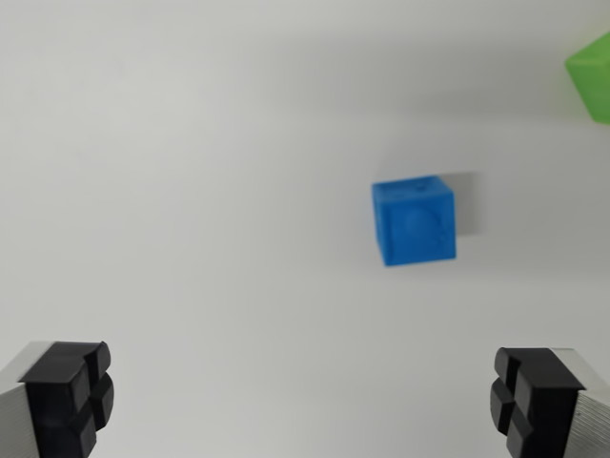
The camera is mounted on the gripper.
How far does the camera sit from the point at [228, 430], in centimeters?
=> approximately 48.6 centimeters
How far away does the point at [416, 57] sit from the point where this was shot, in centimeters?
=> approximately 37.1 centimeters
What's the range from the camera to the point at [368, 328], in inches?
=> approximately 17.6 inches
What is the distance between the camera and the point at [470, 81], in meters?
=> approximately 0.376 meters
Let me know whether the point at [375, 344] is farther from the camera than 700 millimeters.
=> nope
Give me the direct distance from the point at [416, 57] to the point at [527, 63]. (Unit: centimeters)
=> approximately 8.5 centimeters
